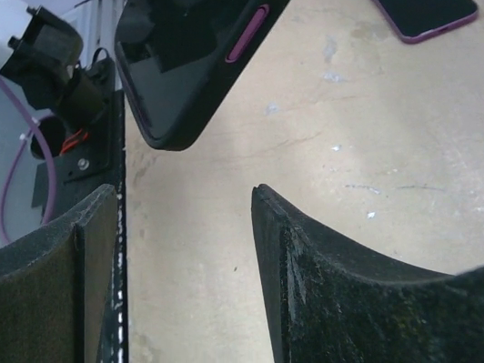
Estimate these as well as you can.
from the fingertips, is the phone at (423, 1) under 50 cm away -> Yes.
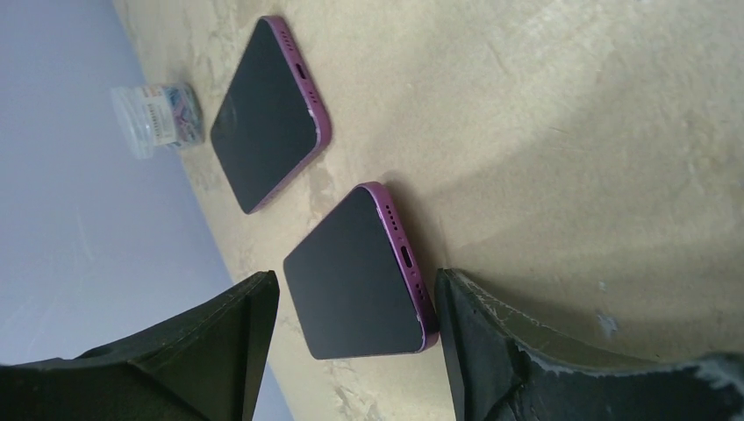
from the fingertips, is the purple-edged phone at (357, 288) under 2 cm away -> No.
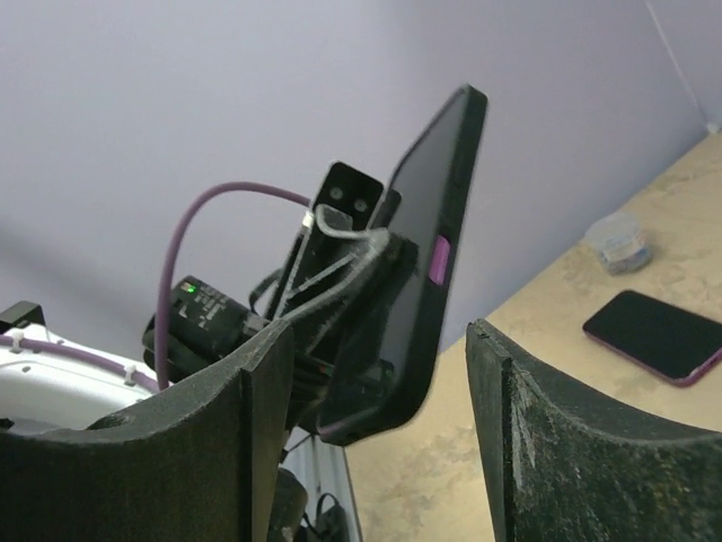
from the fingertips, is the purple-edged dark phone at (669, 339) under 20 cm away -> No.
